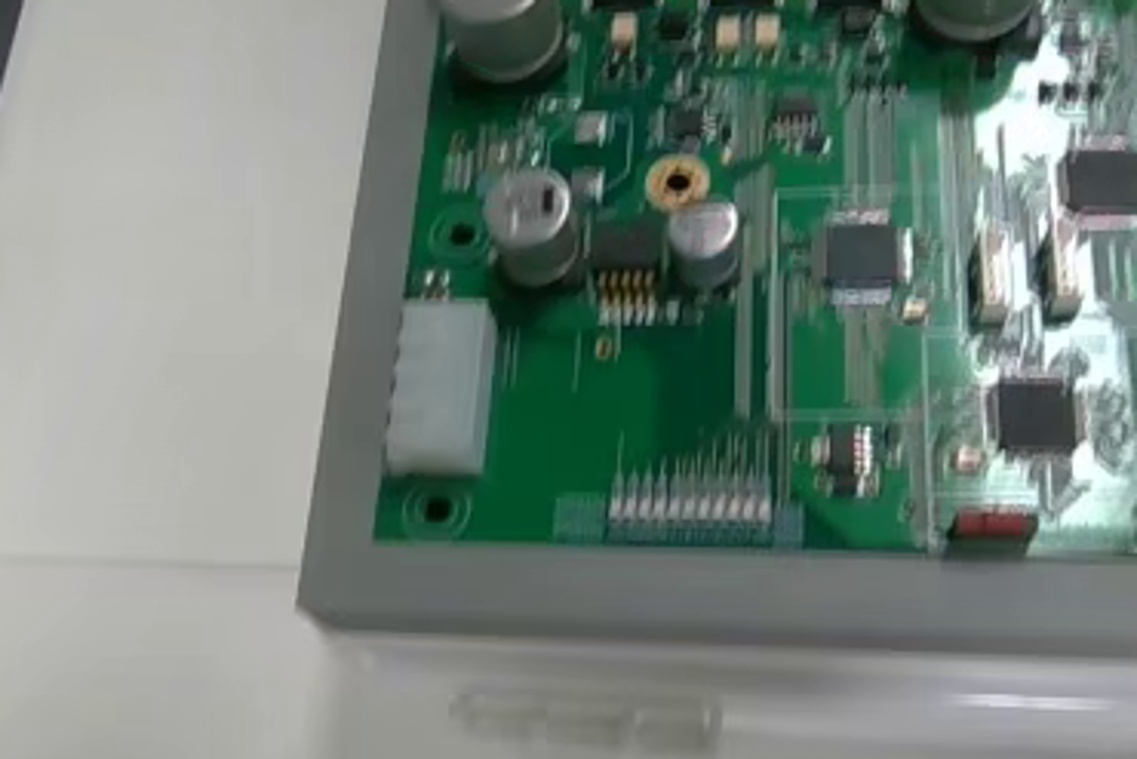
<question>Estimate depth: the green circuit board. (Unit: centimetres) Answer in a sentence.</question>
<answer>In this image, the depth of the green circuit board is roughly 16.7 cm.</answer>
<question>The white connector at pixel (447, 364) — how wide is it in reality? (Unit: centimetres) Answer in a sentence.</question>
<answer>In reality, the white connector at pixel (447, 364) is 1.3 cm wide.</answer>
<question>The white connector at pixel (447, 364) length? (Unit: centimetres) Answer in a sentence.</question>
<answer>The longest visible dimension of the white connector at pixel (447, 364) is 2.5 cm.</answer>
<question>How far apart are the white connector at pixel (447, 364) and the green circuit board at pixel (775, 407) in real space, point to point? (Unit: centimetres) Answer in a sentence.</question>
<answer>A straight line from the white connector at pixel (447, 364) to the green circuit board at pixel (775, 407) would be 4.6 cm long.</answer>
